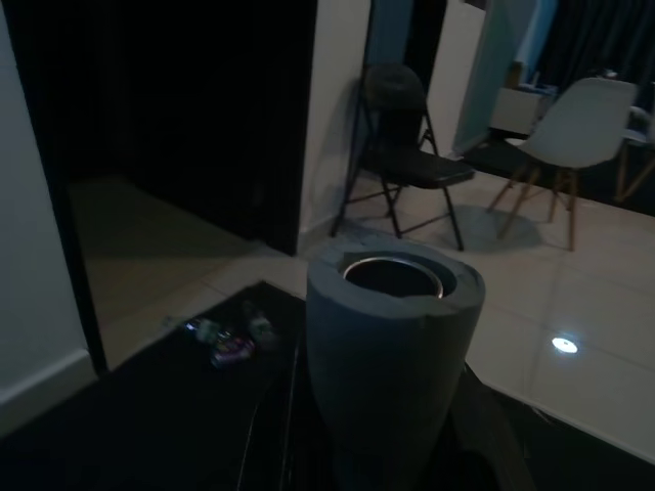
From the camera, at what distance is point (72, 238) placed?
0.933 meters

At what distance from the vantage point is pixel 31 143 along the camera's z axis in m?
0.810

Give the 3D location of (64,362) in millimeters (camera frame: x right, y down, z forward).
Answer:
(-660, 305, 1040)

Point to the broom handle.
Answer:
[394, 338]

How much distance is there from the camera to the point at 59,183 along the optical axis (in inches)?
34.30

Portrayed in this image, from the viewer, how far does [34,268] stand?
2.930 ft

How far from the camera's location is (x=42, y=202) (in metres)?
0.862

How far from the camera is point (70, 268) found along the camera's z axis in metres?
0.957

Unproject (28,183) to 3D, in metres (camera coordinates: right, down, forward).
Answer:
(-0.600, -0.116, 0.828)

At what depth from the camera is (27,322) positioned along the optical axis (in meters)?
0.920

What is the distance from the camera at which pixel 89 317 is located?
1.054m

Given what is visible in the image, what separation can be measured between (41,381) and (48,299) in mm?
213
